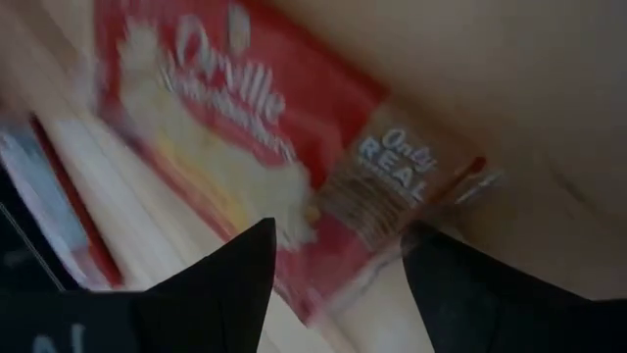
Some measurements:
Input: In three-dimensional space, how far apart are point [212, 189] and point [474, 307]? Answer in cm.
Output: 11.2 centimetres or so.
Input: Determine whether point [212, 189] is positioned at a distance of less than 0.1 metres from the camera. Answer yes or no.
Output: No.
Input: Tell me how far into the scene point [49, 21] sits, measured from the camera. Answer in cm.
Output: It's about 18.9 centimetres away.
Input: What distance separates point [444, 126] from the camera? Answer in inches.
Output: The depth is 3.6 inches.
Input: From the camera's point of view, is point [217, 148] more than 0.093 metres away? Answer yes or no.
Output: Yes.
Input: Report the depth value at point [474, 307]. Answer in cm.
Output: The camera is 6.7 centimetres from point [474, 307].
